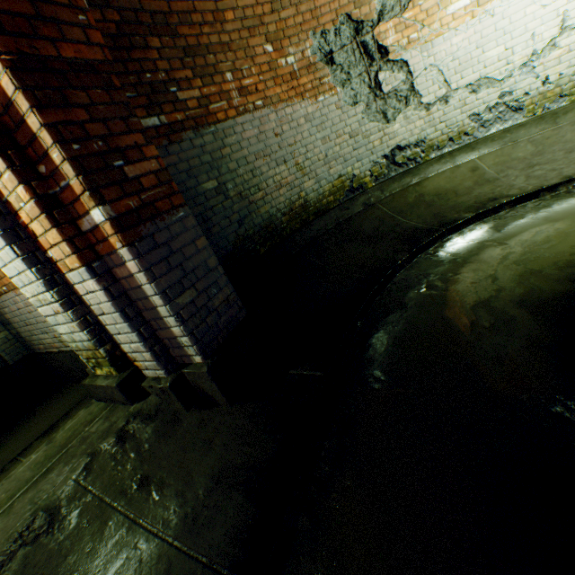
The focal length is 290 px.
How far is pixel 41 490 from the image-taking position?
1864 millimetres

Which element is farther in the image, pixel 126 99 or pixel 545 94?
pixel 545 94

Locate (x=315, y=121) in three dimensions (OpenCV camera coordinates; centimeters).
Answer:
(42, -246, 427)

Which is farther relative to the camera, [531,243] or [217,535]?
[531,243]

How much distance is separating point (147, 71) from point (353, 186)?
3174 mm

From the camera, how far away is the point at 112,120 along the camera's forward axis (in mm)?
1917

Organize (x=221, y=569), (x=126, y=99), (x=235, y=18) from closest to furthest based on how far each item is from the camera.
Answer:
(x=221, y=569) → (x=126, y=99) → (x=235, y=18)

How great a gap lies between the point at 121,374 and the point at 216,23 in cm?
388

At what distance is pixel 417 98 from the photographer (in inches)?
176

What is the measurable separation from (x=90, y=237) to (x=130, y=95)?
5.44ft

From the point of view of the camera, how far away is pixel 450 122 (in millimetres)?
4598

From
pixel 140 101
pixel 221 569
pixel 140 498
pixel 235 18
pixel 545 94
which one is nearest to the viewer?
pixel 221 569

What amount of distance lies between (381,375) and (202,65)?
3753 mm

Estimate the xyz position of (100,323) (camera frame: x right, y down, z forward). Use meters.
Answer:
(-1.50, 0.29, 2.30)

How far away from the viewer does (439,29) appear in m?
4.10

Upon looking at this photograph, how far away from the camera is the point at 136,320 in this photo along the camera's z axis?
7.00 feet

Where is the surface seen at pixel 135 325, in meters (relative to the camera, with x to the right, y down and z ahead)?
(-1.12, 0.28, 2.12)

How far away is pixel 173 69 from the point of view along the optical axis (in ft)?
9.94

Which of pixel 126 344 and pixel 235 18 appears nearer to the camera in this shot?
pixel 126 344

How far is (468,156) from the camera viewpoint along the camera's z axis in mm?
4684

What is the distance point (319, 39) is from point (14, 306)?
5792 mm

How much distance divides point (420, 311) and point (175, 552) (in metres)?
2.44

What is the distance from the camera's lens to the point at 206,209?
10.9ft
